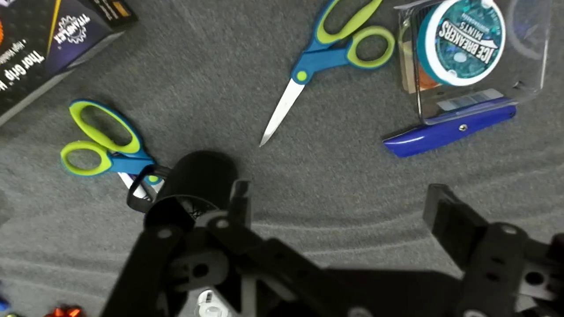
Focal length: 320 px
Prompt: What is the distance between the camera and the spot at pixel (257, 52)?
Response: I'd say 33.3 centimeters.

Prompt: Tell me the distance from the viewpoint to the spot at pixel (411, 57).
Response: Estimated at 29.8 centimeters.

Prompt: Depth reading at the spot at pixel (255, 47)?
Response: 33.1 centimeters, roughly.

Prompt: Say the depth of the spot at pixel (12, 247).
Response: That's 46.5 centimeters.

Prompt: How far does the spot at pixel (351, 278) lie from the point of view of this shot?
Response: Close to 9.0 centimeters.

